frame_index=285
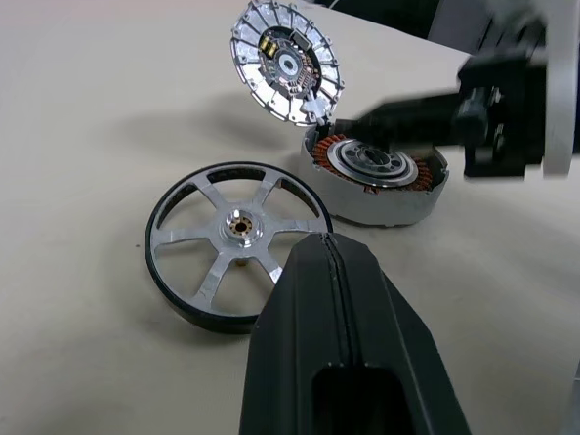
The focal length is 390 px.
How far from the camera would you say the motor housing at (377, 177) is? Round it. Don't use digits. twenty-three centimetres
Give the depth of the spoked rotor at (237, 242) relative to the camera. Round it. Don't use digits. eighteen centimetres
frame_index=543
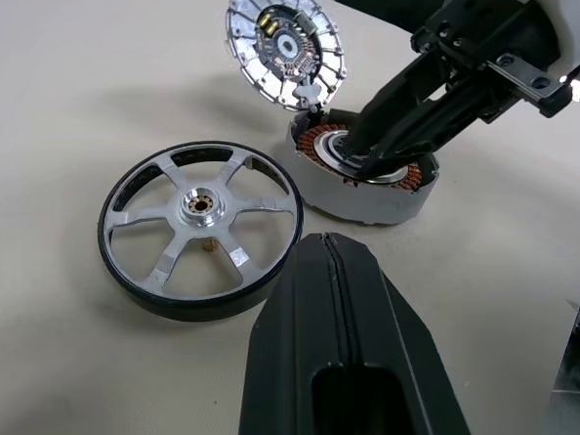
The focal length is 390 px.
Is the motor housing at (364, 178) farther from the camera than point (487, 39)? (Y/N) Y
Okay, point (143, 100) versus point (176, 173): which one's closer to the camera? point (176, 173)
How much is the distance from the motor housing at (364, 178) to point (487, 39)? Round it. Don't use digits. eight centimetres
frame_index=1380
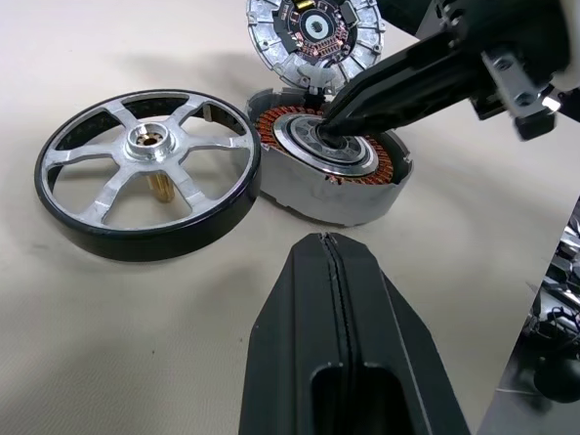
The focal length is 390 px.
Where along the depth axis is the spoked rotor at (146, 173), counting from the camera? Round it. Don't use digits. fifteen centimetres
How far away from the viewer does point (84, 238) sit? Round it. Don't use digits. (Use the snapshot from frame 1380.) thirteen centimetres
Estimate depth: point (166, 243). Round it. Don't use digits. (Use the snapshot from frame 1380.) thirteen centimetres
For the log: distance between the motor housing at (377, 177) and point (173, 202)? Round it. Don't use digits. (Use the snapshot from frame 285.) twelve centimetres
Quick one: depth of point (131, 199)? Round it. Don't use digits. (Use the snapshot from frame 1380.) sixteen centimetres
